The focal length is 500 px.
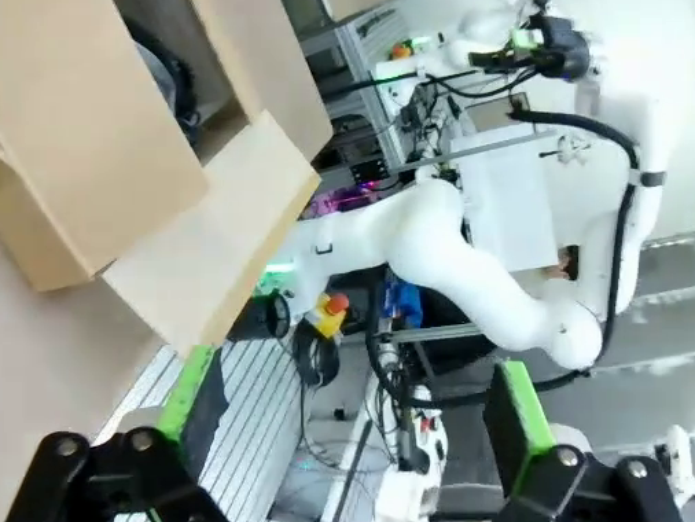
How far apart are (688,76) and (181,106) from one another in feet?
11.593

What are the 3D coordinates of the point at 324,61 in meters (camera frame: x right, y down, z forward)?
(-0.105, -0.958, 2.265)

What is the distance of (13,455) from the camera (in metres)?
0.350

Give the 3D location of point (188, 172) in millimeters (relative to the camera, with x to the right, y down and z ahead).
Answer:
(-154, -86, 464)

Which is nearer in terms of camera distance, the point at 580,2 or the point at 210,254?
the point at 210,254

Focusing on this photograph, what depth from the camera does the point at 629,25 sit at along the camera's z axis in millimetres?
2659

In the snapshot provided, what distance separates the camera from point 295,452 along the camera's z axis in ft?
3.262

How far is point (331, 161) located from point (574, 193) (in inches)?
86.70

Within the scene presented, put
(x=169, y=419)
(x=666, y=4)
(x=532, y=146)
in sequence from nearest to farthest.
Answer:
(x=169, y=419)
(x=532, y=146)
(x=666, y=4)

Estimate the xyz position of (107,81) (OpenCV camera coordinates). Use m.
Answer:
(-0.211, -0.157, 0.386)

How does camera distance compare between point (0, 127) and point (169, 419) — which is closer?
point (169, 419)

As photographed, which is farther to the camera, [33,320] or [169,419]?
[33,320]

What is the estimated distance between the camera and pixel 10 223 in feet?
1.159

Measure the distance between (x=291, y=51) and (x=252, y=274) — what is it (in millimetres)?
597

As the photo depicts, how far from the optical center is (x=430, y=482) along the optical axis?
4.365ft

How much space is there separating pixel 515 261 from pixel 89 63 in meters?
1.930

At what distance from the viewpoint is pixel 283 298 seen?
0.882 meters

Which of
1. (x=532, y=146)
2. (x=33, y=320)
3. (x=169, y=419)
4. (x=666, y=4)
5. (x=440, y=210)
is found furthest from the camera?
(x=666, y=4)

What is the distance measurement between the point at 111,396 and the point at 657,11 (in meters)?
3.540

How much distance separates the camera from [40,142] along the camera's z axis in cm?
32.6

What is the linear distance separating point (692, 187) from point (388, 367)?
11.026ft

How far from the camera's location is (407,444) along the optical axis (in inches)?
48.00

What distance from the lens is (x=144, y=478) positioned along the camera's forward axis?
0.091 m
